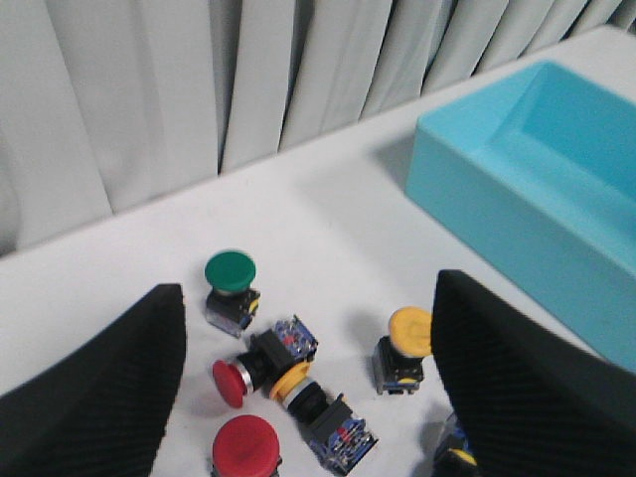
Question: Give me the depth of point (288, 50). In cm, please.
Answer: It's 44 centimeters away.

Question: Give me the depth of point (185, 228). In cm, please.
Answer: It's 50 centimeters away.

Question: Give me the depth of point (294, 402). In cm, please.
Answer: It's 36 centimeters away.

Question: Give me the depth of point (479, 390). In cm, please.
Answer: It's 10 centimeters away.

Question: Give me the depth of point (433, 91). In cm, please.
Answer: It's 69 centimeters away.

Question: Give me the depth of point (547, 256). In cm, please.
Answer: It's 43 centimeters away.

